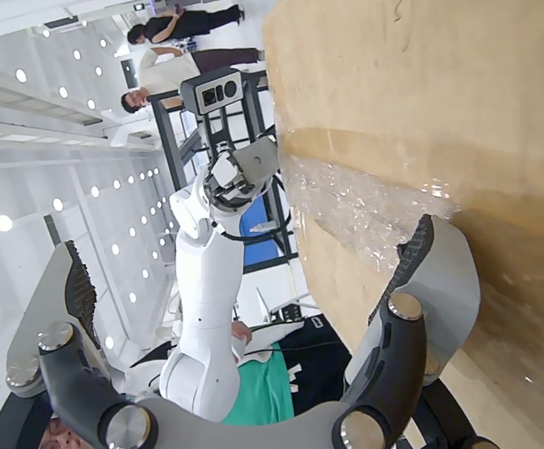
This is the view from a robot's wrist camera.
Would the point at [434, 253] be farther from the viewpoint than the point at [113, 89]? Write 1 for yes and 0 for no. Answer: 0
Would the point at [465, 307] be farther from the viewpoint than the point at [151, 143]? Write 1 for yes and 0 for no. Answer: 0
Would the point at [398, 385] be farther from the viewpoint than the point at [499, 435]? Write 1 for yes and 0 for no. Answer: 0
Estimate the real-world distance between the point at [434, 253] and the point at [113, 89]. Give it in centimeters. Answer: 662.0
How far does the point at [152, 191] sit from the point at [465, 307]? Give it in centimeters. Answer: 676.3
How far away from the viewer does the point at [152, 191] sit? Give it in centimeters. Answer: 632.0
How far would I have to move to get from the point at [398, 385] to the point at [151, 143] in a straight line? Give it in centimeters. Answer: 681.1
